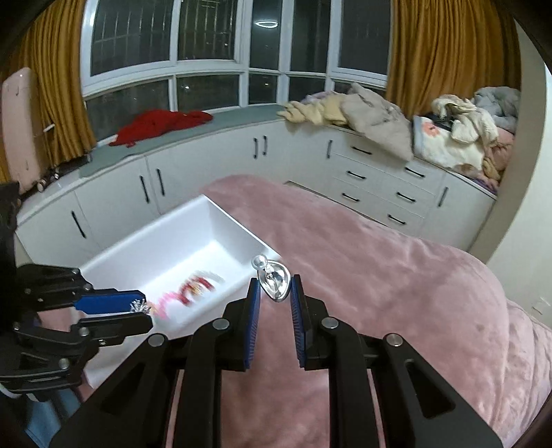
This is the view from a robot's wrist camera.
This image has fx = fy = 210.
How far does the silver teardrop earring at pixel (275,280) lie from the point of view of this shot in mm? Answer: ~116 mm
What distance is the red cloth at pixel (162,122) from the camera at in mm? Answer: ~895 mm
Quick one: depth of point (401,144) in mm? Answer: ~928 mm
the camera and the pink fluffy blanket at pixel (380,276) more than 400 mm apart? Answer: nope
please estimate depth for the white box at pixel (221,221)
Give it in mm. Answer: ~332 mm
How far away does point (374,205) sit from the point where this was shot in mm? Answer: ~1279 mm
